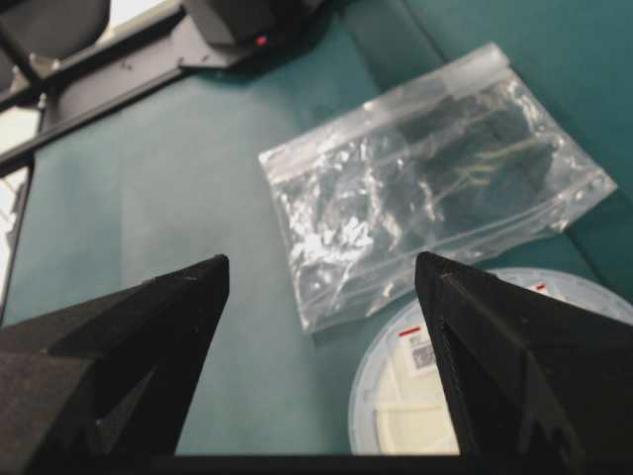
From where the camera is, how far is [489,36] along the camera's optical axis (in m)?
0.57

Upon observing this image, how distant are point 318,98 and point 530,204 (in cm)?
25.1

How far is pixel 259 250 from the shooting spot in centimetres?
50.6

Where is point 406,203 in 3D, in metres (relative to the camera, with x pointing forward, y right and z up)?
(0.477, 0.069, 0.032)

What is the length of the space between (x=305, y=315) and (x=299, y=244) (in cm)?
6.7

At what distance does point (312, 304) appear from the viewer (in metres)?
0.45

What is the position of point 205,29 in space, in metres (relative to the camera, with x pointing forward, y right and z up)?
(0.701, -0.117, 0.237)

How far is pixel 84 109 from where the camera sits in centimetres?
79.0

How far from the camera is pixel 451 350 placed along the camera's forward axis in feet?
0.43

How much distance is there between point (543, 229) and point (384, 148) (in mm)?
156

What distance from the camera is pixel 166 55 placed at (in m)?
0.80

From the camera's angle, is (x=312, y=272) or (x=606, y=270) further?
(x=312, y=272)

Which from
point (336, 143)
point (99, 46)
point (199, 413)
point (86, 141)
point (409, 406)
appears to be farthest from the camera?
point (99, 46)

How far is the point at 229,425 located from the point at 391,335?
11.9cm

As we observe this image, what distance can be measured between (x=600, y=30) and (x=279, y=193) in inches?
11.53

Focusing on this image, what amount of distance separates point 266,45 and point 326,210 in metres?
0.26

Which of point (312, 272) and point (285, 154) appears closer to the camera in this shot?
point (312, 272)

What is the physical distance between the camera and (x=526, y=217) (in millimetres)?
428

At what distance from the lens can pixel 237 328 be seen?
46.3 cm

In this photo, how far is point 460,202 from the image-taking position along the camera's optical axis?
457mm

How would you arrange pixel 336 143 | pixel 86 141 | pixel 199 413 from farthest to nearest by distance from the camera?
pixel 86 141, pixel 336 143, pixel 199 413

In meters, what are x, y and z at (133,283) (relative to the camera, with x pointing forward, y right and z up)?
(0.540, -0.151, -0.031)

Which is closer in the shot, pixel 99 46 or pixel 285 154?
pixel 285 154
